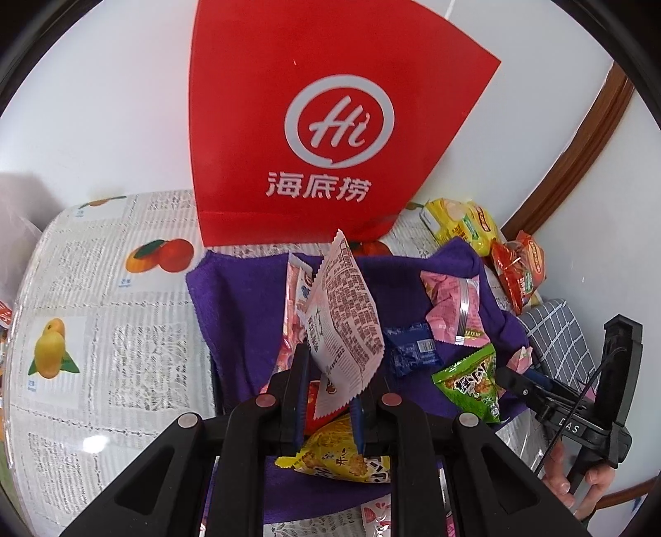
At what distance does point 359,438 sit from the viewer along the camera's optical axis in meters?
0.07

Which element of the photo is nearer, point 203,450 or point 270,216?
point 203,450

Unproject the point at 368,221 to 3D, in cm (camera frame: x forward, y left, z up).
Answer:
(27.3, -4.7, 7.3)

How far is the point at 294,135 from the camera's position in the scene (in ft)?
0.53

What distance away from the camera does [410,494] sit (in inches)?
1.64

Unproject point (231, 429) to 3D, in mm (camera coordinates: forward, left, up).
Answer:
(63, 28, -42)

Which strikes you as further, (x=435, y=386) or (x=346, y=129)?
(x=435, y=386)

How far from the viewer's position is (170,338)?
0.19m

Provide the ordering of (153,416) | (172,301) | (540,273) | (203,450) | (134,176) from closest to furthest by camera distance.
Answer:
(203,450)
(153,416)
(172,301)
(134,176)
(540,273)

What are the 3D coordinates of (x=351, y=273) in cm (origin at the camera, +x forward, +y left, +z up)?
(10.2, -1.0, 0.5)

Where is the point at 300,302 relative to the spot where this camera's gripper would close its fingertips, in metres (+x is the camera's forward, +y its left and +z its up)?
(0.069, 0.020, 0.023)

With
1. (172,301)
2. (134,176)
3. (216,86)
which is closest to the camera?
(216,86)

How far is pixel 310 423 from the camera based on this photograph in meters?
0.14

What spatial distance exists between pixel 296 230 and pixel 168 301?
0.487 feet

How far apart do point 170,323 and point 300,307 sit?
0.399ft

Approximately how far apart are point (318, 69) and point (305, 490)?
0.28 metres

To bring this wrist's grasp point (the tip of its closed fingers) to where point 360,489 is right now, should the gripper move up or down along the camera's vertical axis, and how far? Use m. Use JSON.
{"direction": "down", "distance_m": 0.105}

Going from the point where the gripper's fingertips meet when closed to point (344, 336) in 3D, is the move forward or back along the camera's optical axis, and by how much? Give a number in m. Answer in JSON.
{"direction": "back", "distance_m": 0.042}

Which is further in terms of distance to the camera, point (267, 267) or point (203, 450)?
point (267, 267)

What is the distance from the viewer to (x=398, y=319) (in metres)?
0.26

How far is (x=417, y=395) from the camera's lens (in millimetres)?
217

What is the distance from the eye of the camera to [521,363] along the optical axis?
19.8 cm

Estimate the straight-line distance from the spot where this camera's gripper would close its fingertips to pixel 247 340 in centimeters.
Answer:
9.9

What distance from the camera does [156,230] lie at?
0.25 metres

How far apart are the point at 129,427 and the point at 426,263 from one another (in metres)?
0.34

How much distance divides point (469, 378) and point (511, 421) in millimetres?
128
